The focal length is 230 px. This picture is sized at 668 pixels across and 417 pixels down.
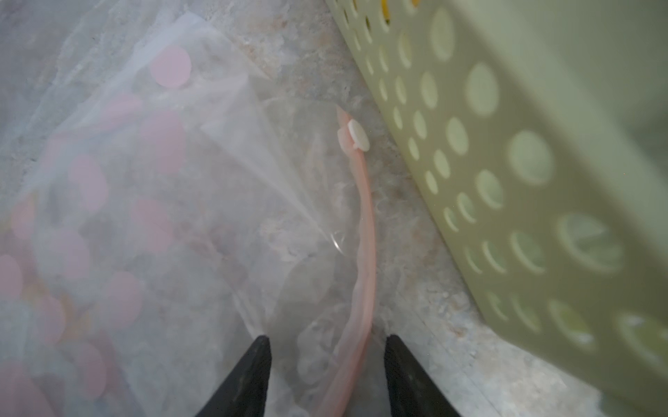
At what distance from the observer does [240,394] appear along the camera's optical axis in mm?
63

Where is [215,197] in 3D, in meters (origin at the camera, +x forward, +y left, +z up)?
(0.130, 0.063, 0.007)

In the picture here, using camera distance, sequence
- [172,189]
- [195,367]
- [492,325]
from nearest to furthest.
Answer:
[492,325], [195,367], [172,189]

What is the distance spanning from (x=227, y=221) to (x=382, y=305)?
0.088 m

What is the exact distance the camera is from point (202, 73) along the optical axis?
15.4 centimetres

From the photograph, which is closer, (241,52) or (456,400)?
(456,400)

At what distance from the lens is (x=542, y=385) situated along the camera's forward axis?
9.0 centimetres

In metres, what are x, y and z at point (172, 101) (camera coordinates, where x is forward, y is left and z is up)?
(0.151, 0.102, 0.067)

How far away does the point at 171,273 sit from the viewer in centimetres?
12.3

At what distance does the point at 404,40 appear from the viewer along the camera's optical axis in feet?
0.213

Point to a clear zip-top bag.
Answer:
[126, 216]

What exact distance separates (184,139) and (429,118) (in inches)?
5.50

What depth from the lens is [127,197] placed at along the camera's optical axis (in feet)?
0.454

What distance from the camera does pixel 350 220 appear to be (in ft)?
0.382

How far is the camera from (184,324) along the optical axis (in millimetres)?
116

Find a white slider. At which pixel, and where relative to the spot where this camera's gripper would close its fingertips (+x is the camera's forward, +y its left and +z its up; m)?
(356, 136), offset (0.031, -0.015, 0.089)

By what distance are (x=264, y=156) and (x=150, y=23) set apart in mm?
146

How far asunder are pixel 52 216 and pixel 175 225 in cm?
8.5

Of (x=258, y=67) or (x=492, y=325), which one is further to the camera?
(x=258, y=67)
